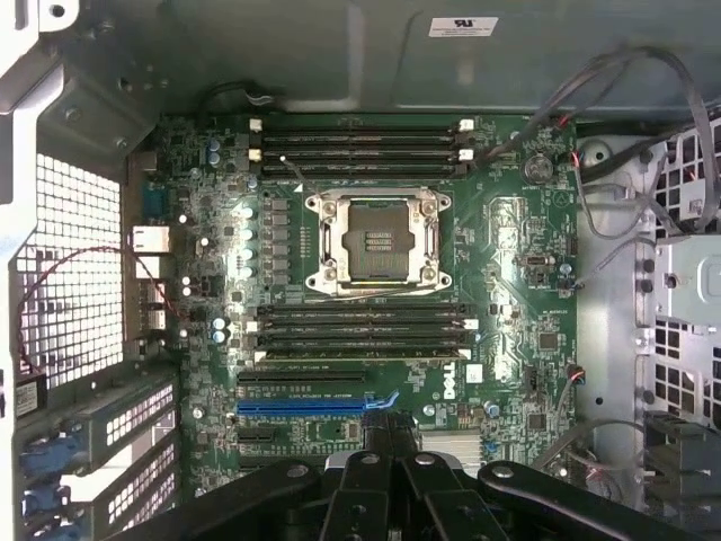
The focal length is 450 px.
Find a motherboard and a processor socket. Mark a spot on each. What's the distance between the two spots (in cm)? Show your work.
Motherboard: at (366, 267), depth: about 31.4 cm
Processor socket: at (379, 241), depth: about 31.4 cm
Offset in the image plane: about 2.0 cm
Depth offset = 31.4 - 31.4 = 0.0 cm
Straight-line distance = sqrt(offset in the image plane^2 + depth offset^2) = sqrt(2.0^2 + 0.0^2) = 2.0 cm
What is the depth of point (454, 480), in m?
0.10
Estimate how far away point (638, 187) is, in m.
0.34
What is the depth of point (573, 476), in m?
0.32
